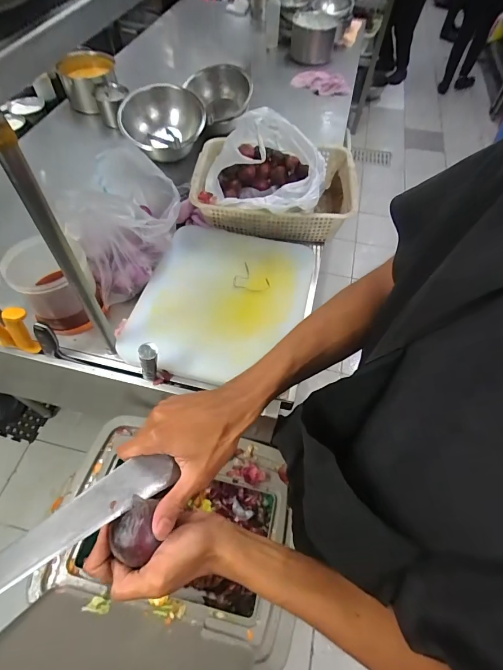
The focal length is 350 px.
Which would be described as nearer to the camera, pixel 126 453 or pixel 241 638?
pixel 126 453

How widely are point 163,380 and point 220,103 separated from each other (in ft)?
3.373

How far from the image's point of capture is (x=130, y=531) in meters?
0.291

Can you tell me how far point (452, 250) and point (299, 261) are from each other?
54.8cm

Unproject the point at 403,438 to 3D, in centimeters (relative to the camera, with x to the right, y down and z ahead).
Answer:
(12.2, 8.3, 27.9)

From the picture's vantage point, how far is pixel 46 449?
4.450 feet

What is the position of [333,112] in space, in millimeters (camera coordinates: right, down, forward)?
(298, -809, 1270)

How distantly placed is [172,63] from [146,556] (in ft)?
8.429

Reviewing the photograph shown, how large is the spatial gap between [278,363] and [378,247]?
1851mm

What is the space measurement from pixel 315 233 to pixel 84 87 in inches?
37.35

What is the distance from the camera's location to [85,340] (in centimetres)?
69.8

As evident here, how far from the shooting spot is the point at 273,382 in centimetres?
37.6

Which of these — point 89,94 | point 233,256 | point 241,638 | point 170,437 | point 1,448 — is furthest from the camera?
point 1,448

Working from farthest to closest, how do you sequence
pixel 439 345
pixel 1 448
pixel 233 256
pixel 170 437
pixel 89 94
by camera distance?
pixel 1 448 > pixel 89 94 > pixel 233 256 > pixel 170 437 > pixel 439 345

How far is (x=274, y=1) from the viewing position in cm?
172.3

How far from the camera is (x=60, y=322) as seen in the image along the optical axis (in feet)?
2.289

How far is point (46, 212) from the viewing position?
431mm

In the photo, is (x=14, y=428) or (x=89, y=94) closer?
(x=89, y=94)

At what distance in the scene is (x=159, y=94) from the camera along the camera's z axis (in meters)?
1.011

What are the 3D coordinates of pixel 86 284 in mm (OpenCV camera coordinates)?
(-257, -78, 543)

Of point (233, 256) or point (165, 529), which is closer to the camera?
point (165, 529)

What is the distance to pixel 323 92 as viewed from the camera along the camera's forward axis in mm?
1350

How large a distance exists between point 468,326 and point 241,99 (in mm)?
1111
